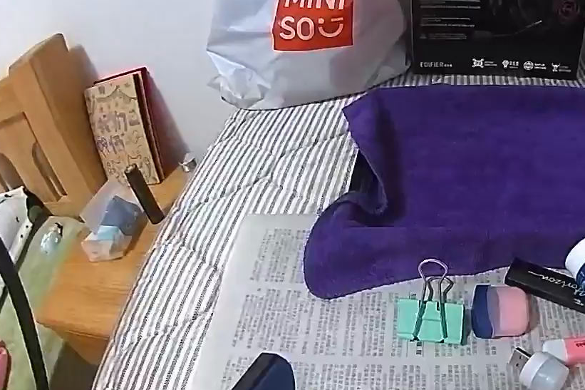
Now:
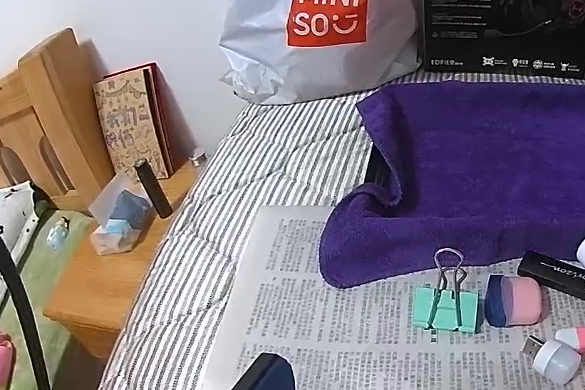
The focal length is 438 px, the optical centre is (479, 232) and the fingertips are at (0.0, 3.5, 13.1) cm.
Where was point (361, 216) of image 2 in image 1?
[345, 226]
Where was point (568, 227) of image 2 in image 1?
[558, 234]
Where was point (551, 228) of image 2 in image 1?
[540, 236]
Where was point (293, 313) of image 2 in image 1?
[277, 325]
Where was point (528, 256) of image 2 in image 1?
[515, 265]
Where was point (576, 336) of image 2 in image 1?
[564, 347]
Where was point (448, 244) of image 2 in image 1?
[433, 255]
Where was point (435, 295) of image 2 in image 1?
[420, 306]
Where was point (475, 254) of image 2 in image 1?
[461, 264]
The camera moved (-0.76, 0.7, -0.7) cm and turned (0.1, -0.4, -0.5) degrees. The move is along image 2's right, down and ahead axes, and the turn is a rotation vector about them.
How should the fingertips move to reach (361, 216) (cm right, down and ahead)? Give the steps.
Same point in image 1: (345, 226)
Lens distortion: too large to triangulate
Depth ~ 30.0 cm
Right of the camera ~ -8.3 cm
Down from the camera ~ -1.1 cm
Offset = (right, down, depth) - fingertips = (-8.3, -1.1, 30.0) - (0.0, 3.5, 13.1) = (-8.3, -4.6, 16.9) cm
Between the fingers? no
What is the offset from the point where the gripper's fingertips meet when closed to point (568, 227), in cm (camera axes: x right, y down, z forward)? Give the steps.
Same point in image 1: (558, 234)
Lens distortion: small
Corrected for the turn = (558, 234) rotated by (-0.1, 0.4, 0.5) degrees = (561, 235)
Disparity in y = 235 - 227 = 8 px, too small to triangulate
Depth ~ 30.5 cm
Right of the camera = (x - centre x) * depth / focal length = (568 - 479) * 30.5 / 438 = 6.2 cm
Down from the camera = (y - centre y) * depth / focal length = (227 - 232) * 30.5 / 438 = -0.3 cm
Offset = (right, down, depth) - fingertips = (6.2, -0.3, 30.5) - (0.0, 3.5, 13.1) = (6.2, -3.8, 17.4) cm
Between the fingers? no
